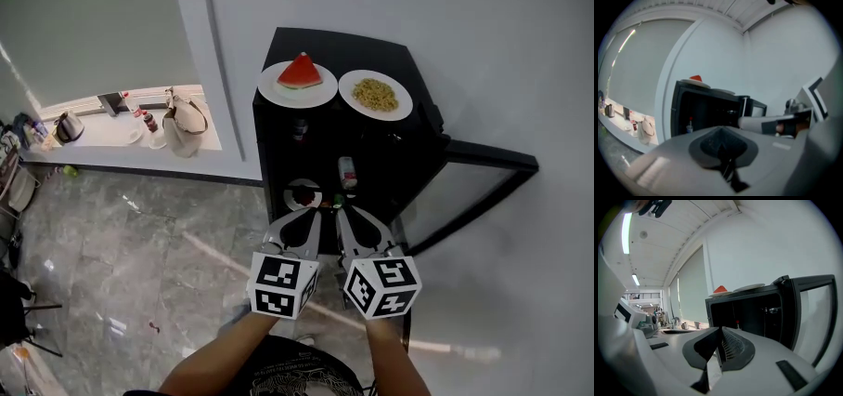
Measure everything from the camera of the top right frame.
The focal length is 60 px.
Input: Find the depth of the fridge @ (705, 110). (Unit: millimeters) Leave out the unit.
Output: 543
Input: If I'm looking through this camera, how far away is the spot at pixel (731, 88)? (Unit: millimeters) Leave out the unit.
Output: 739
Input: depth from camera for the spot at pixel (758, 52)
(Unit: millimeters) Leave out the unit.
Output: 665
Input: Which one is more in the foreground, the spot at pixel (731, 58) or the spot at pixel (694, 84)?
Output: spot at pixel (694, 84)
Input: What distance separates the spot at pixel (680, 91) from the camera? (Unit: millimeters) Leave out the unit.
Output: 191
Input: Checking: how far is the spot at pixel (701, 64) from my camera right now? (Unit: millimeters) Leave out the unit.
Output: 575
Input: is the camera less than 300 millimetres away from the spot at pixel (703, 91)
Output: yes
